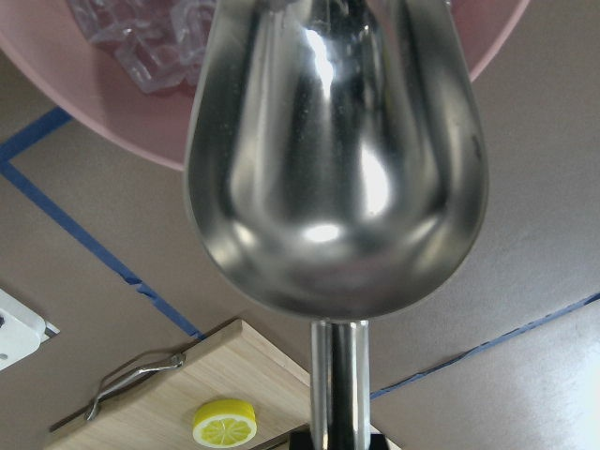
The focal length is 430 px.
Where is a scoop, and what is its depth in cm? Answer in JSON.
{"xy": [336, 168], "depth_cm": 9.4}
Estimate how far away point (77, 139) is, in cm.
26.0
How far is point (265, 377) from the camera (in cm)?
39.5
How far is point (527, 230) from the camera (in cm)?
36.1
